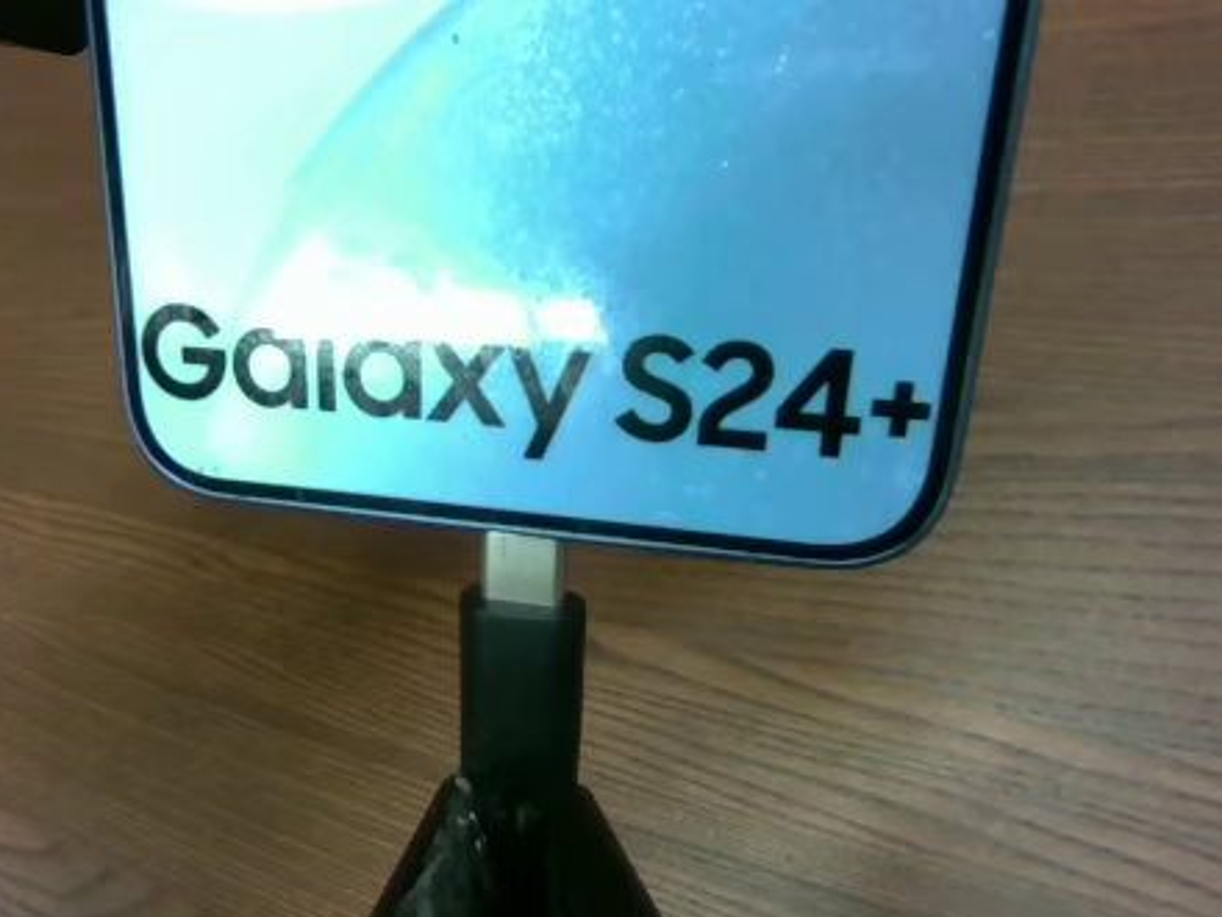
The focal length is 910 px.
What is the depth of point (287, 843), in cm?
39.1
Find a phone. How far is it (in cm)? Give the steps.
Pixel: (554, 248)
Edges: (118, 283), (987, 283)
Span in pixels = 987 - 118 = 869 px
Physical span ~ 7.3 cm
Depth = focal length * physical span / span in pixels = 910 * 7.3 / 869 = 7.6 cm
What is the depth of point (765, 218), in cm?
7.0
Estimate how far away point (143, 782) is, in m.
0.428
